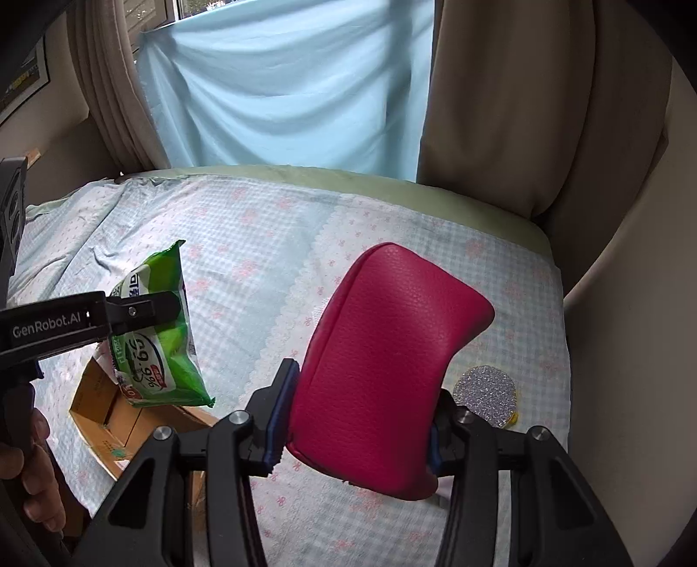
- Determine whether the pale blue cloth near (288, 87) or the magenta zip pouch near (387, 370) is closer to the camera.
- The magenta zip pouch is closer.
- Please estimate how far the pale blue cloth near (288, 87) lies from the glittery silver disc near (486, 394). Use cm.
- Straight line: 101.5 centimetres.
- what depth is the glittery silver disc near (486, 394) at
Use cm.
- It's roughly 33.7 centimetres from the lens.
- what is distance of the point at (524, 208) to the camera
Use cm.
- 55.9 centimetres from the camera.
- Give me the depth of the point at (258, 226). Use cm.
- 57.8 centimetres from the camera.
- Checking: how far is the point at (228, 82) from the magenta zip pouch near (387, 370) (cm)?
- approx 113.9 centimetres
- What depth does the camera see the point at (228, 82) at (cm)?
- I'd estimate 69.4 centimetres.
